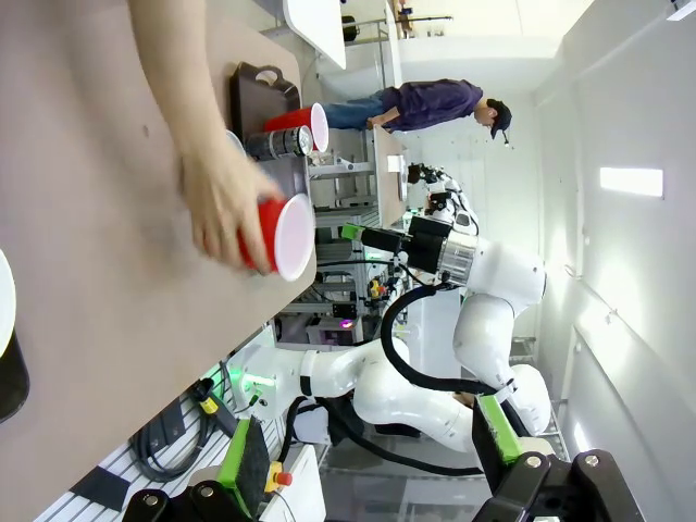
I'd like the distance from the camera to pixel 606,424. approximately 8.5 feet
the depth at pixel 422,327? approximately 6.5 feet
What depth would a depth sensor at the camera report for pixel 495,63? approximately 11.4 feet
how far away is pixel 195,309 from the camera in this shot approximately 1.8 feet
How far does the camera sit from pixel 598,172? approximately 9.4 feet
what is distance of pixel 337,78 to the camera approximately 11.3 feet
